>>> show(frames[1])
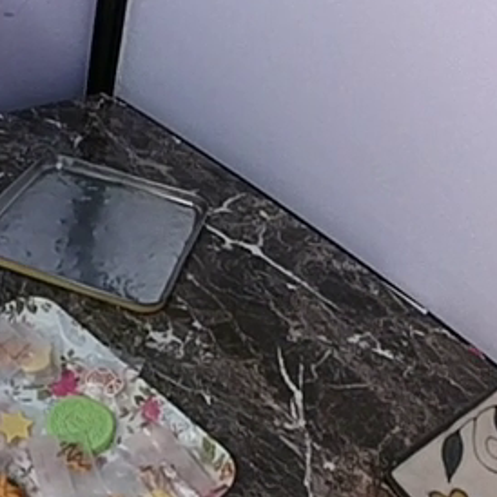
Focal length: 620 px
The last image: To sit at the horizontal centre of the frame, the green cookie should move right.
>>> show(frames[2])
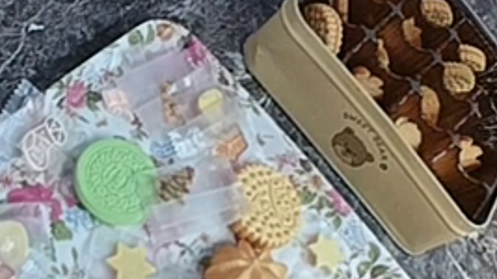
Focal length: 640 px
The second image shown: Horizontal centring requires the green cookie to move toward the right.
